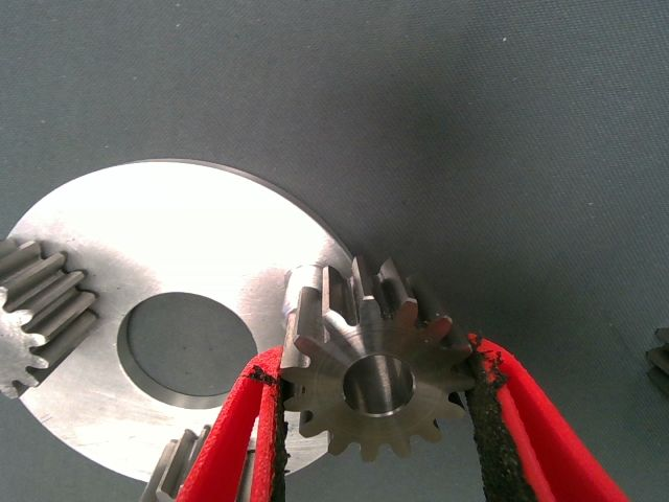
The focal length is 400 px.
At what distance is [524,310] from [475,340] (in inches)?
2.93

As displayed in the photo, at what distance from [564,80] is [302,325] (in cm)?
10.6

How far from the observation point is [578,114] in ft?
0.403

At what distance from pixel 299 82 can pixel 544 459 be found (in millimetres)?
108

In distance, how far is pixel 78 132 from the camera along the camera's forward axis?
0.393ft

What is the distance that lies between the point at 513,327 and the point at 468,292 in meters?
0.025

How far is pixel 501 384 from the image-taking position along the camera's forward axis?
0.076 m

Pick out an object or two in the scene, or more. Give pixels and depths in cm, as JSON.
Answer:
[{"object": "round plate", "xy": [157, 251], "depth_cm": 12.7}, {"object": "smaller gear", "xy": [376, 382], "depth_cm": 8.9}]

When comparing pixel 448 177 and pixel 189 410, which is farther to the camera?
pixel 189 410

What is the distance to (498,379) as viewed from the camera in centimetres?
7.6

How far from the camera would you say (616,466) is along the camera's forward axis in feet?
0.579

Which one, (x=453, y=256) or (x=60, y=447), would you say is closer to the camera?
(x=453, y=256)

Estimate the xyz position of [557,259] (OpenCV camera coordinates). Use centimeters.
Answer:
(7.7, 0.5, 14.1)

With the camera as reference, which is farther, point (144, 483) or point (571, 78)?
point (144, 483)

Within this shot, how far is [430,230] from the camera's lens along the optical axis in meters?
0.135

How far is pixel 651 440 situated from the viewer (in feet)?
0.565

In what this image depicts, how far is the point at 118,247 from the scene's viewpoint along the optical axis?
12.6 centimetres

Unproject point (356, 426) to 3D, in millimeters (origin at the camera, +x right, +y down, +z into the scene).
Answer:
(4, 39, 86)
